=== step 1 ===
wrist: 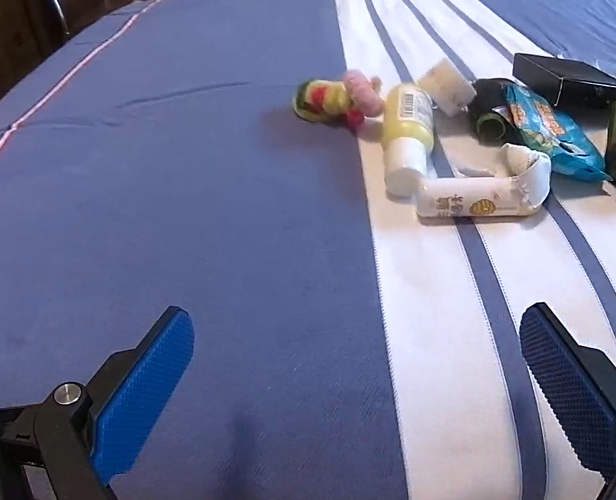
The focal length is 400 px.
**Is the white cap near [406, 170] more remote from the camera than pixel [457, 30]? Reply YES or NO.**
NO

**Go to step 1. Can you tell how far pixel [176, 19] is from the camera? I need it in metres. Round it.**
0.56

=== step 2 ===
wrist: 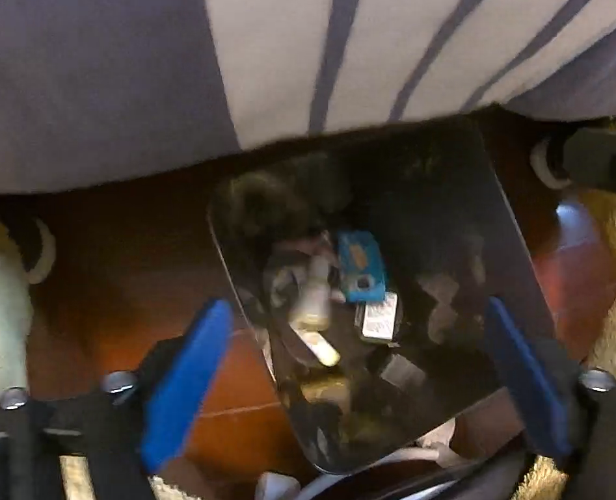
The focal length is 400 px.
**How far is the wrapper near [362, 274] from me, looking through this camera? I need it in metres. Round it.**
0.45

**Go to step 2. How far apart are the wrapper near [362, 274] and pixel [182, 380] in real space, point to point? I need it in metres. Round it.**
0.37

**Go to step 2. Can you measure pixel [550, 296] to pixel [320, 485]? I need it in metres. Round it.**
0.41

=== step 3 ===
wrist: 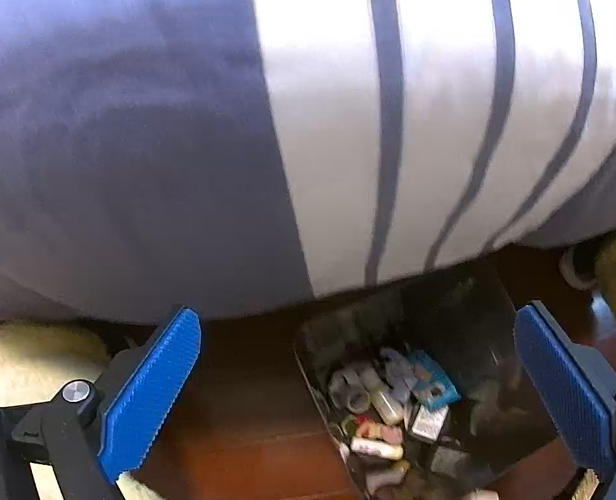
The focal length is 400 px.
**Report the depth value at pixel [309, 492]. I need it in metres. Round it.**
0.46

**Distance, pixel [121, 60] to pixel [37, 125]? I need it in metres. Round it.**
0.05

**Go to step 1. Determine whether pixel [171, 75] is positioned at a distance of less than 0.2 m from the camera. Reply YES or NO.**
NO

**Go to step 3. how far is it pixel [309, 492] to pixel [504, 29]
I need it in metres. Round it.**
0.54

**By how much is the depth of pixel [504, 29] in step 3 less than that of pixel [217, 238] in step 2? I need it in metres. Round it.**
0.10

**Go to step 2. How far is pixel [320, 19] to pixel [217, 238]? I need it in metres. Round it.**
0.15

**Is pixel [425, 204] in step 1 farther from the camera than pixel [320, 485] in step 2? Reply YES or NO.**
NO

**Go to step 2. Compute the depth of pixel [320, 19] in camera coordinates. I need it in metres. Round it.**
0.13

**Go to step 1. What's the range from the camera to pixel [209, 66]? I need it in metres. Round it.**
0.38

